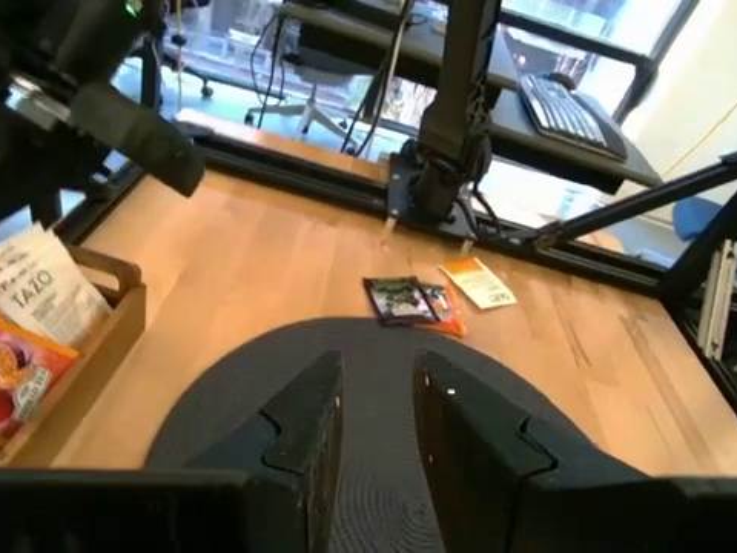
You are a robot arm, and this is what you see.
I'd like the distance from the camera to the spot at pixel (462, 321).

Approx. 0.546 m.

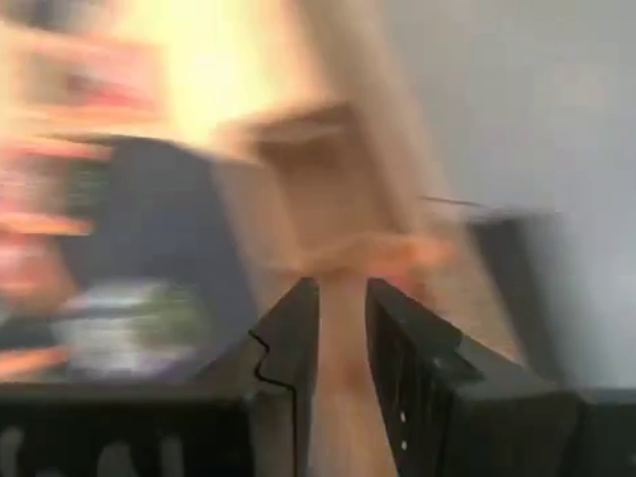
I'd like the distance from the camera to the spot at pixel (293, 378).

Approx. 0.061 m.

